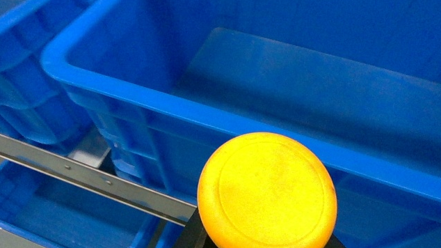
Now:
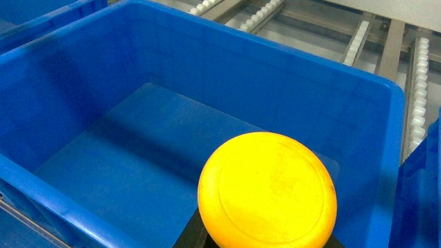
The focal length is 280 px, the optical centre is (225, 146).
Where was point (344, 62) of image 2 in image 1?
out of view
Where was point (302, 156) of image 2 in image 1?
on the gripper
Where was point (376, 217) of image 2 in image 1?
out of view
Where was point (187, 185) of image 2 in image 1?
[312, 133]
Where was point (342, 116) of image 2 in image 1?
out of view
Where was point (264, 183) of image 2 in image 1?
moved
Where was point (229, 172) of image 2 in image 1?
moved
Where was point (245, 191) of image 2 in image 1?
moved
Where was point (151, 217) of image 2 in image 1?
hidden
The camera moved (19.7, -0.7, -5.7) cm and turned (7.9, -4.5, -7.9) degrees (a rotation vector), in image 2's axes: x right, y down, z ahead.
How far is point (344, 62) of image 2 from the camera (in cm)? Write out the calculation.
Same point in image 1: out of view, so can't triangulate
Depth by eye ≈ 69.3 cm
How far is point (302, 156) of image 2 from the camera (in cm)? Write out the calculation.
Same point in image 1: it moves with the camera, so can't triangulate
Depth by eye ≈ 7.8 cm
